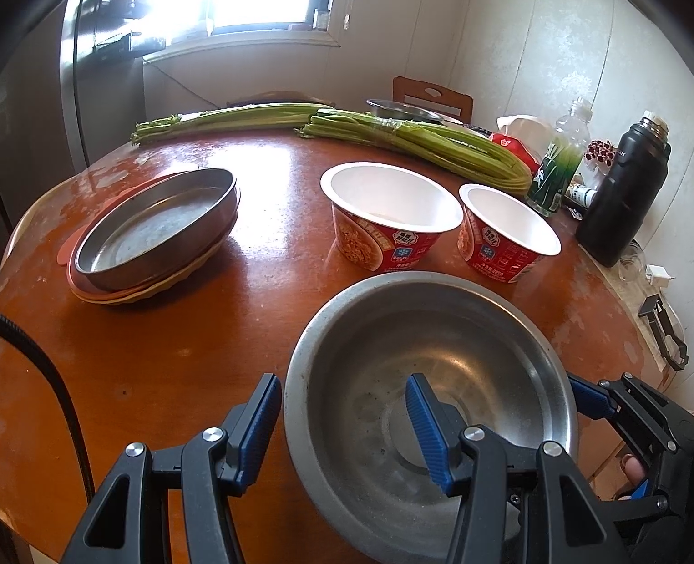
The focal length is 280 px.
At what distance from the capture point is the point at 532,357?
0.127m

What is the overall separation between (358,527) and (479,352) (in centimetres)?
11.8

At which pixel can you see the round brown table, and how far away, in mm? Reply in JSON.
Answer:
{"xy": [176, 353], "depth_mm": 138}

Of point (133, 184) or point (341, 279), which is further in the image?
point (133, 184)

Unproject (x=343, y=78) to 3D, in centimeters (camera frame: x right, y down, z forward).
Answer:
(-1.6, -99.3, 109.5)

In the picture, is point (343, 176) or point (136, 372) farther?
point (343, 176)

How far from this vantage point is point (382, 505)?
0.305 feet

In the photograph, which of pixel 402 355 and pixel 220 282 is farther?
pixel 220 282

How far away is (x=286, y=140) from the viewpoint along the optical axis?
16.46 inches

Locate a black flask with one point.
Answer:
(626, 194)

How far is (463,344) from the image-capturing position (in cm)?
15.0

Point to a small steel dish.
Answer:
[403, 110]

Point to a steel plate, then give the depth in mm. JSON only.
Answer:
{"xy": [158, 226], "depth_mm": 184}

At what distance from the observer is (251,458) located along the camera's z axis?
7.0cm

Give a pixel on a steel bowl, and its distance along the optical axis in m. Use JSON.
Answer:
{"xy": [440, 353], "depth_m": 0.151}

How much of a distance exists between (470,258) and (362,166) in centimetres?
12.4

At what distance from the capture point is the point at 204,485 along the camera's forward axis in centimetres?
5.0

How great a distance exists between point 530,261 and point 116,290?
299 mm

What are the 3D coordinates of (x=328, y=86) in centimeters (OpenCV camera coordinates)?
(-8.8, -95.0, 110.8)

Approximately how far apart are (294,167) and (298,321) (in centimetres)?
24.3

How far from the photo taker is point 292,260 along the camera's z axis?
0.682 feet

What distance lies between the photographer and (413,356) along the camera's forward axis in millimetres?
149
